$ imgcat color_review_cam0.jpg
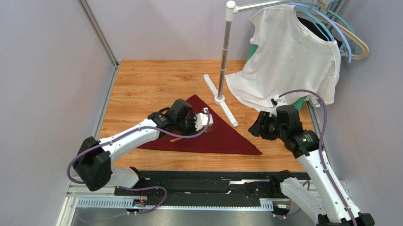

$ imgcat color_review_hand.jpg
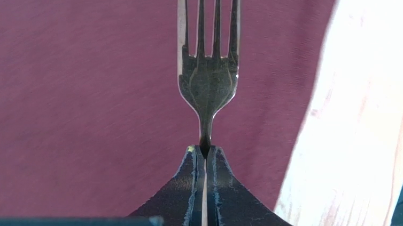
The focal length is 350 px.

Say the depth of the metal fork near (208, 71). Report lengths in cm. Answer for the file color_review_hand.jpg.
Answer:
13.0 centimetres
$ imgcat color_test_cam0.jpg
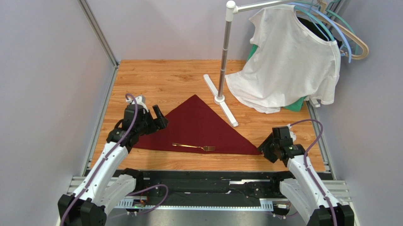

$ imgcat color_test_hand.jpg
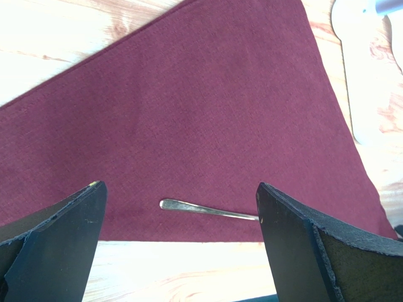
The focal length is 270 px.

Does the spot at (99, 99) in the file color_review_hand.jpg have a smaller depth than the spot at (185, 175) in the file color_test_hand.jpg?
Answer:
Yes
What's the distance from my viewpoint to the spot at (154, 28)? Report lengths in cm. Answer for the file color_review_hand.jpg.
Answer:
24.5 centimetres
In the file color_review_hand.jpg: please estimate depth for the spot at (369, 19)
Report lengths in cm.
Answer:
23.1 centimetres
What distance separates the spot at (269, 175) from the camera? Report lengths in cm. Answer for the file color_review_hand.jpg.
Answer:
25.1 centimetres
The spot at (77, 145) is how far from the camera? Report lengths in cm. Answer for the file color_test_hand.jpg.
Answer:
23.7 centimetres
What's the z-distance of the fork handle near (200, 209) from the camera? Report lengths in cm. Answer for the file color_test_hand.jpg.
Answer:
30.6 centimetres
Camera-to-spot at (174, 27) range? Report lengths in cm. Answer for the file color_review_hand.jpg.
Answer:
24.3 centimetres
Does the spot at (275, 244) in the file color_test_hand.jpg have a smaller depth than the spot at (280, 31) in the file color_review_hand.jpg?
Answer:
Yes
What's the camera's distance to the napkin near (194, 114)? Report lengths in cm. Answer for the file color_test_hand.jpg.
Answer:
29.0 centimetres
